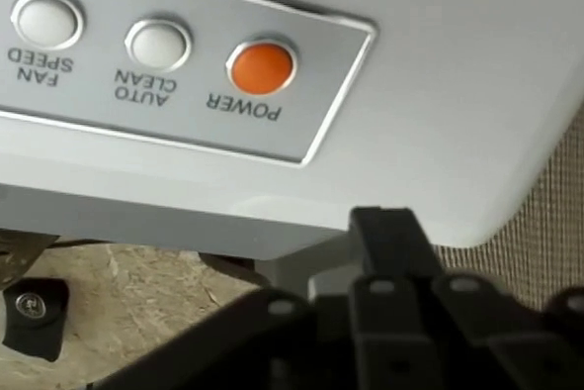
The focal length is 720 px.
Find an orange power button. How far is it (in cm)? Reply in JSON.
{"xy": [262, 66], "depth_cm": 17.8}
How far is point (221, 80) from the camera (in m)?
0.18
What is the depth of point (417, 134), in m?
0.20
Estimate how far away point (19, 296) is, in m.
0.78
